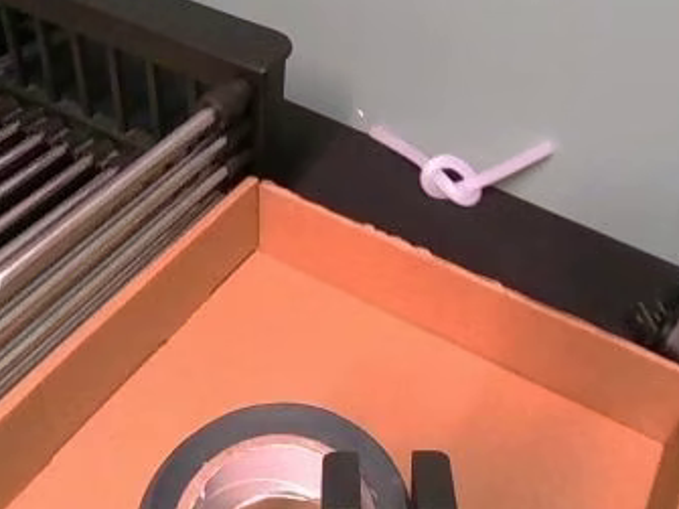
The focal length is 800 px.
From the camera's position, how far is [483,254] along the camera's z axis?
0.373 metres

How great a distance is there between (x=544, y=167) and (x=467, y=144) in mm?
41

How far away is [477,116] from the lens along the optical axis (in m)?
0.392

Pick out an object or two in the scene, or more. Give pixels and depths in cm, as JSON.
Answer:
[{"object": "box floor", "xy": [373, 366], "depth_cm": 32.0}]

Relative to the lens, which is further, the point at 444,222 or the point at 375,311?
the point at 444,222

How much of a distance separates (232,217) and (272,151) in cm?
4.1

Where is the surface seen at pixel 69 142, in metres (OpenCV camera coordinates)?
(-0.132, -0.055, 0.393)

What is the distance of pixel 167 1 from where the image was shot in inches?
13.79

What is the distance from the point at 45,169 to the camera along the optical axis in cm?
38.1

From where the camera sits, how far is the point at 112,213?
11.14 inches

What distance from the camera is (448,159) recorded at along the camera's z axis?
0.397 m

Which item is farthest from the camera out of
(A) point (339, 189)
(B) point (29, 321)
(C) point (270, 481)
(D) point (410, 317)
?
(A) point (339, 189)

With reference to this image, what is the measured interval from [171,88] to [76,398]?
15.8 cm

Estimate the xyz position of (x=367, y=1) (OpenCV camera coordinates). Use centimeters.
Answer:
(1.4, -12.5, 38.9)

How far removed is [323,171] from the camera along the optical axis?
1.352ft

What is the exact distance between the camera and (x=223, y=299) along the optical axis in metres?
0.341

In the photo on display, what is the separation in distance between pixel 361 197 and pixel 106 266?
0.488 ft

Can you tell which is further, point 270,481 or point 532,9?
point 532,9
